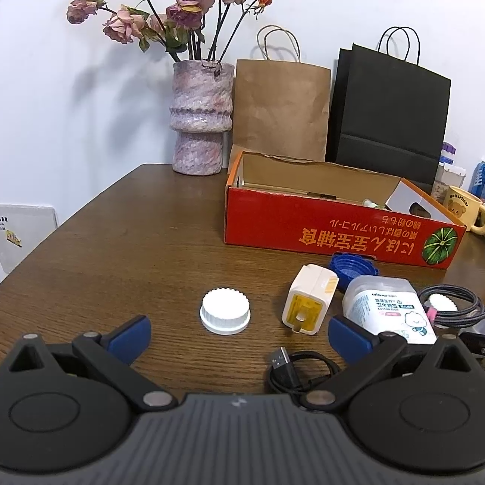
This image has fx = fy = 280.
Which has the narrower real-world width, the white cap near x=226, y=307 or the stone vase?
the white cap
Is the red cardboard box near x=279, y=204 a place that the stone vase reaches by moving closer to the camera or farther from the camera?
closer
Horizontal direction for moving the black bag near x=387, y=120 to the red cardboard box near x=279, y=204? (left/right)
left
